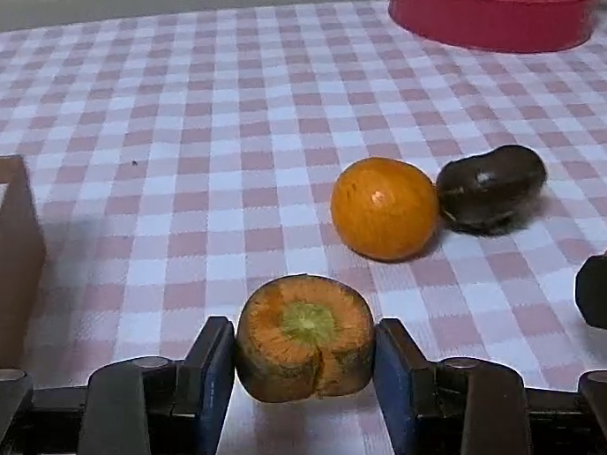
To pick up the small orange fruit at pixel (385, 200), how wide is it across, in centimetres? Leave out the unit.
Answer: 3.8
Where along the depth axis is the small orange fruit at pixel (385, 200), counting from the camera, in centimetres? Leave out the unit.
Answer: 22.3
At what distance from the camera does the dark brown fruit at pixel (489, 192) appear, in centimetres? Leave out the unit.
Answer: 22.9
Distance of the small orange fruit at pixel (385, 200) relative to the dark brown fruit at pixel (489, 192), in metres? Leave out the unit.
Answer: 0.039
